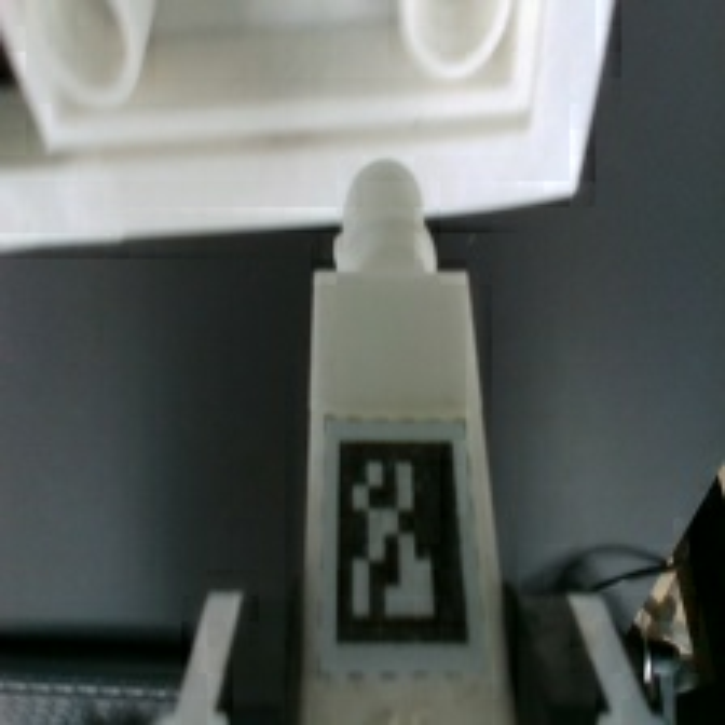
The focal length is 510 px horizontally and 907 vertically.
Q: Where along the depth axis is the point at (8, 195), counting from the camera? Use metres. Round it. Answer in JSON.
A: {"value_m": 0.19}
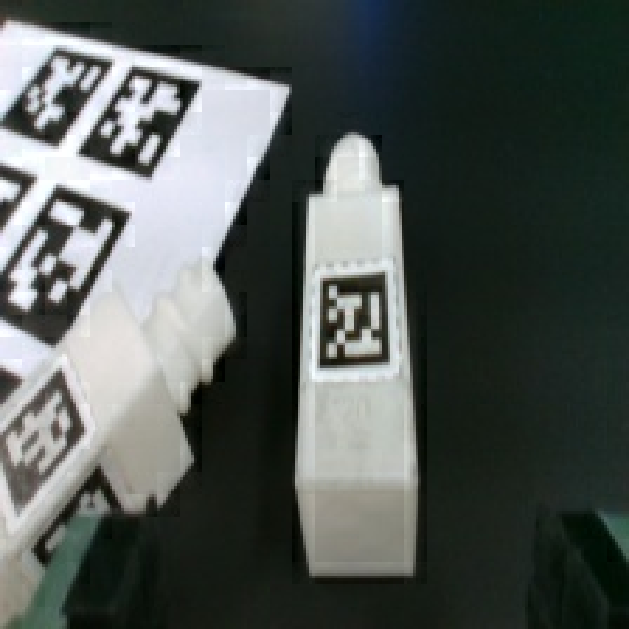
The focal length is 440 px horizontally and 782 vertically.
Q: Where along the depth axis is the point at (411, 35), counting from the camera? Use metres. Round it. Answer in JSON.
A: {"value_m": 0.24}
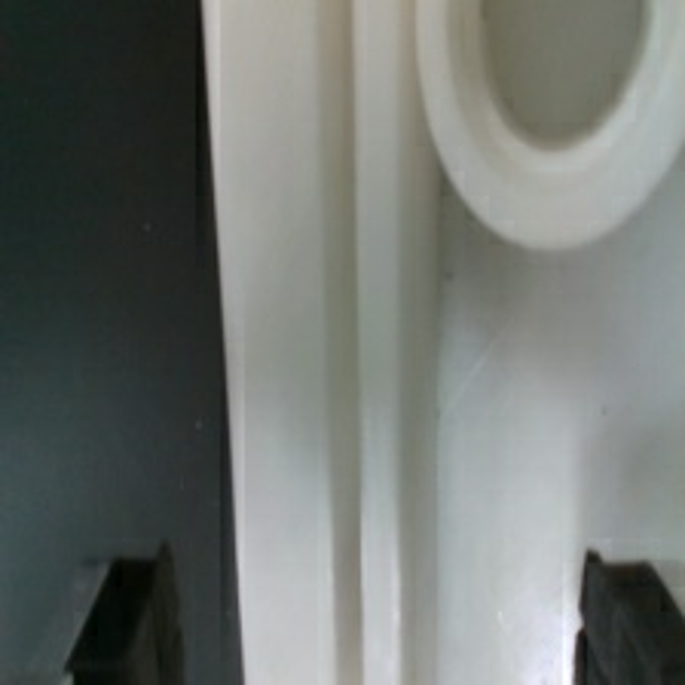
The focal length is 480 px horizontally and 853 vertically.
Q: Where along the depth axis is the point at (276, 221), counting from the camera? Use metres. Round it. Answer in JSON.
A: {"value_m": 0.08}
